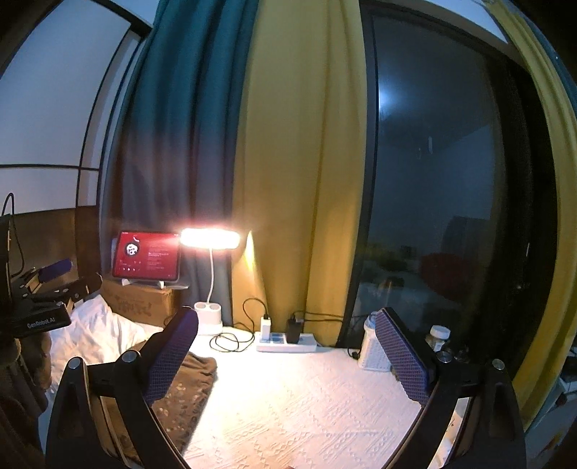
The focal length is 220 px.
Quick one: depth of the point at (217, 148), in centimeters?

Approximately 54.6 cm.

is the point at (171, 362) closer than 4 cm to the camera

No

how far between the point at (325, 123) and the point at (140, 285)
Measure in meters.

Straight line: 0.724 m.

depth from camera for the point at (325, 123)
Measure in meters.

About 0.516 m.

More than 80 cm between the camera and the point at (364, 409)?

No

